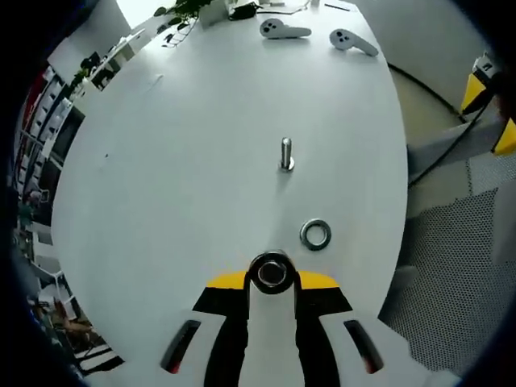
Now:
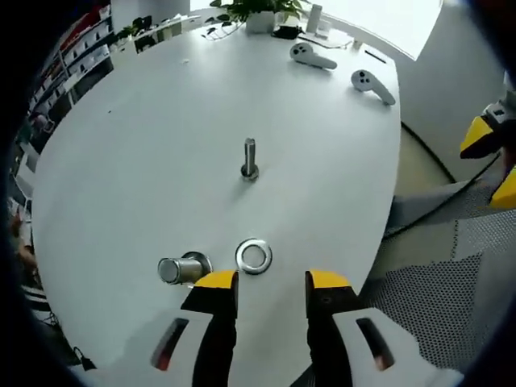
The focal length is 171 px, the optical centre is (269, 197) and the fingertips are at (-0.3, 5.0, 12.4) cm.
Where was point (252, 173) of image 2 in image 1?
[289, 164]
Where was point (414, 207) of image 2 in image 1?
[427, 153]
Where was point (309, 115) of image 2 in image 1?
[308, 90]
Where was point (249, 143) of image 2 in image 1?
[286, 142]
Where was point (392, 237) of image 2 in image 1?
[415, 183]
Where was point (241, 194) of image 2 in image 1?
[285, 185]
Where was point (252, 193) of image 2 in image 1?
[294, 181]
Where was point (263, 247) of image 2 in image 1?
[321, 224]
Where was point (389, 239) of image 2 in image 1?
[413, 185]
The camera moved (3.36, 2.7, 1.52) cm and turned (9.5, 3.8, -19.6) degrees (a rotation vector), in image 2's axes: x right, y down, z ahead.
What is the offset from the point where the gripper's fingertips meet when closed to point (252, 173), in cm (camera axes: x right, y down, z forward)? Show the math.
Same point in image 1: (289, 164)
Lens distortion: small
Corrected for the turn = (289, 164) rotated by (-9.5, -3.8, 19.6) degrees = (282, 199)
Parallax in x = 282 - 252 = 30 px
Pixels from centre = 282 - 269 = 13 px
Depth = (focal length · move right - pixels from centre · move ahead) / parallax = (171 · 3.36 - 13 · 1.52) / 30 = (574.56 - 19.76) / 30 = 554.8 / 30 = 18.5 cm
Right of the camera = (x - centre x) · depth / focal length = (252 - 269) · 18.5 / 171 = -1.8 cm
Down from the camera = (y - centre y) · depth / focal length = (173 - 197) · 18.5 / 171 = -2.6 cm
From the fingertips = (right, down, depth) - fingertips = (-1.8, -2.6, 18.5) - (-0.3, 5.0, 12.4) = (-1.5, -7.6, 6.1) cm
Between the fingers? no
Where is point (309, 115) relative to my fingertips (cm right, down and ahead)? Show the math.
Same point in image 1: (308, 90)
Lens distortion: too large to triangulate
Depth by eye ≈ 25.5 cm
Right of the camera ≈ 6.6 cm
Down from the camera ≈ -13.5 cm
From the fingertips = (right, down, depth) - fingertips = (6.6, -13.5, 25.5) - (-0.3, 5.0, 12.4) = (6.9, -18.5, 13.1) cm
Between the fingers? no
